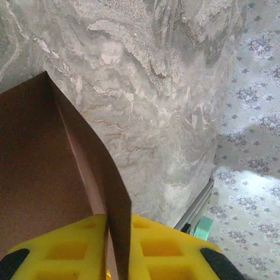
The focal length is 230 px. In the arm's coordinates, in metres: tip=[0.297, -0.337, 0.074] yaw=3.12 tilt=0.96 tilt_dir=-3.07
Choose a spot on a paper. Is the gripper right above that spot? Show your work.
Paper: pixel (3, 175)
Where the gripper would land: (32, 185)
Offset right in the picture ≈ -0.014 m
Offset up in the picture ≈ 0.013 m
Picture right, in the arm's axes = (cos(yaw), sin(yaw)) = (cos(3.12), sin(3.12)) = (-1.000, 0.022)
Picture up, in the arm's axes = (-sin(yaw), cos(yaw)) = (-0.022, -1.000)
Move = offset right × picture right + offset up × picture up = -0.014 × (-1.000, 0.022) + 0.013 × (-0.022, -1.000) = (0.014, -0.013) m
New position = tip + move = (0.297, -0.337) + (0.014, -0.013) = (0.311, -0.350) m
Length of the move = √(0.014² + (-0.013)²) = 0.019 m
Lined up (within 0.02 m)? 0.019 < 0.02, so yes
